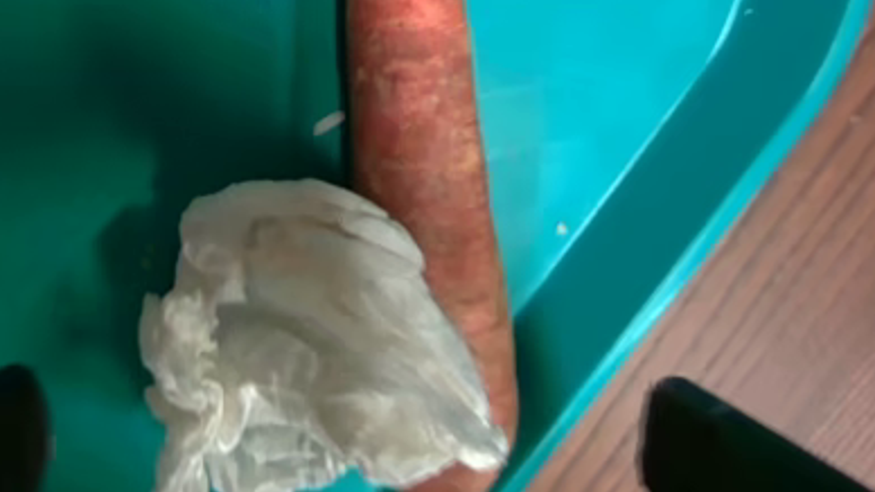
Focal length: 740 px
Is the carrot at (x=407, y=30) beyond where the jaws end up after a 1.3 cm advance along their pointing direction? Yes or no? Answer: Yes
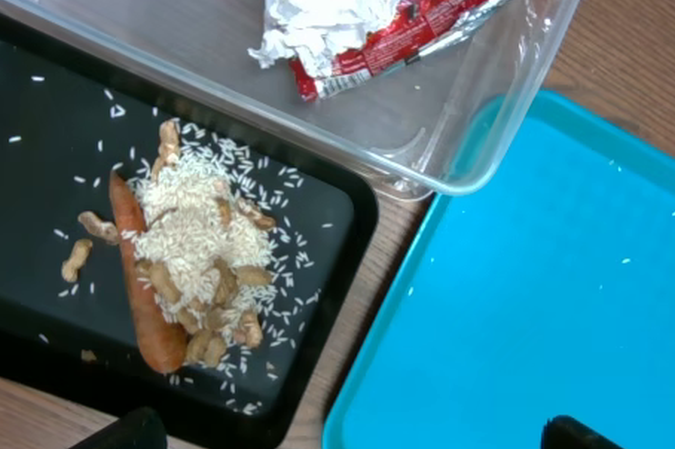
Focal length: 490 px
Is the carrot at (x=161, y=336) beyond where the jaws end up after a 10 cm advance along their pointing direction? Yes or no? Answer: Yes
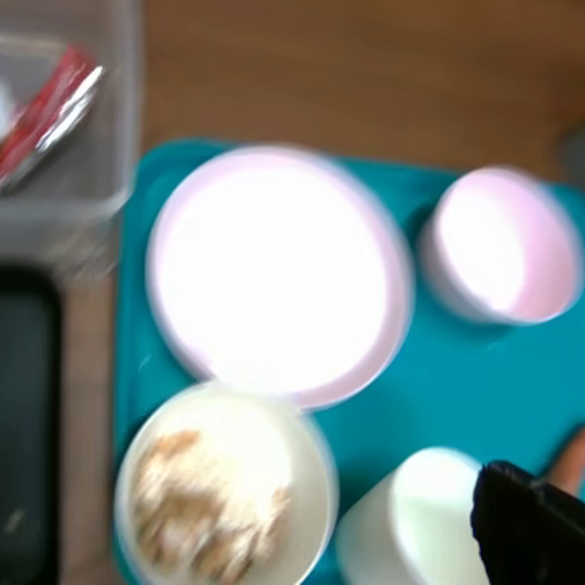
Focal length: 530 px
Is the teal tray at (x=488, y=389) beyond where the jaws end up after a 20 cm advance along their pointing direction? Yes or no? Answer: Yes
